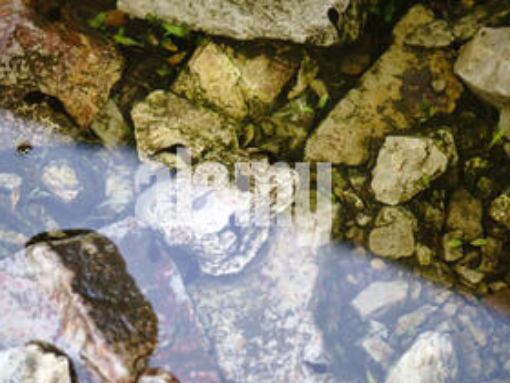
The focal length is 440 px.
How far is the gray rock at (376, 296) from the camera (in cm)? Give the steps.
Edge pixels: (353, 307), (407, 282)
Physical span ≈ 34.2 cm
Span in pixels = sqrt((407 - 353)^2 + (307 - 282)^2) = 60 px
Depth = focal length * physical span / span in pixels = 440 * 34.2 / 60 = 250.8 cm
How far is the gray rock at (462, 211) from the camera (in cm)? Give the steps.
Edge pixels: (464, 189), (464, 238)
Physical span ≈ 28.6 cm
Span in pixels = 238 - 189 = 49 px
Depth = focal length * physical span / span in pixels = 440 * 28.6 / 49 = 256.8 cm
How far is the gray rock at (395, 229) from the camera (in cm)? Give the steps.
Edge pixels: (392, 206), (392, 259)
Physical span ≈ 31.2 cm
Span in pixels = 259 - 206 = 53 px
Depth = focal length * physical span / span in pixels = 440 * 31.2 / 53 = 259.0 cm
